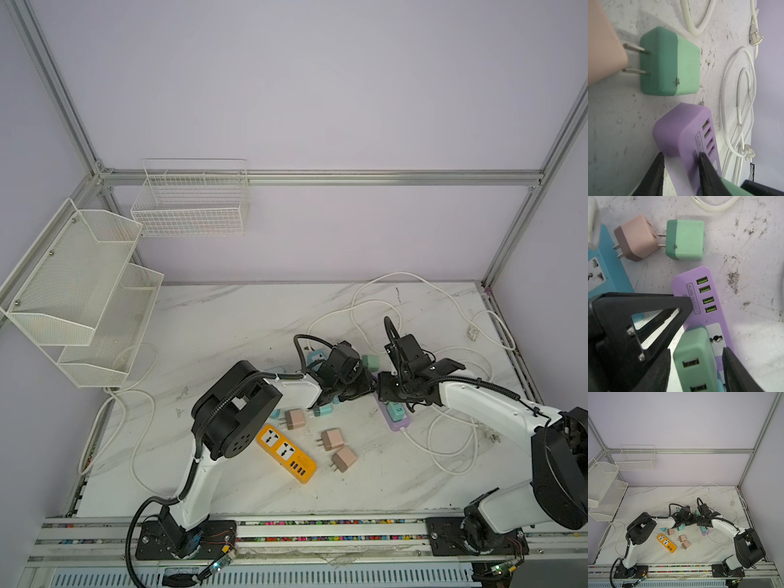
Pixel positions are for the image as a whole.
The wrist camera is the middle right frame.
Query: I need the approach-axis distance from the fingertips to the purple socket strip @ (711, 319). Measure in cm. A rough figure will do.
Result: 3 centimeters.
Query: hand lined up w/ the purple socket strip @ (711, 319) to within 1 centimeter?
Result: No.
